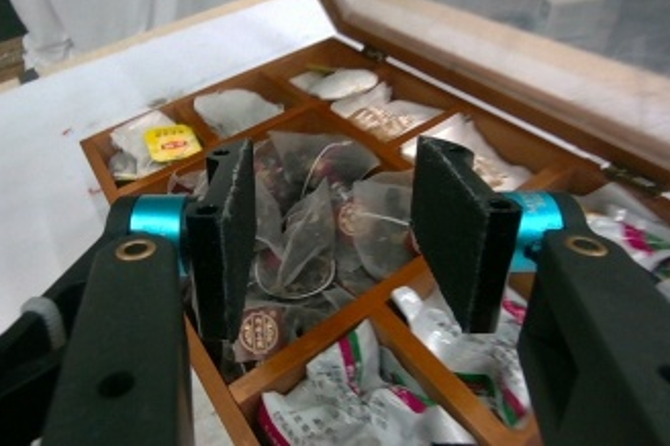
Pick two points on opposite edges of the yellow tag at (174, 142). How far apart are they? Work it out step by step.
Actual size ≈ 2.7 cm
Edges: (148, 146), (197, 140)
Size in the image = √((197 - 148)² + (146 - 140)²) = 49 px
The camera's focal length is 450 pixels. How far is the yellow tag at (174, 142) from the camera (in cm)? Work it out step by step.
Depth = focal length · actual size / size in the image = 450 · 2.7 / 49 = 24.8 cm
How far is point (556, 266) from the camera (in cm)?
7.1
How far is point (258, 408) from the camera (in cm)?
14.8
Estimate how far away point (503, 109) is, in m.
0.235
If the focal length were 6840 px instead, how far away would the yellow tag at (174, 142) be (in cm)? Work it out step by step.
Depth = focal length · actual size / size in the image = 6840 · 2.7 / 49 = 376.9 cm
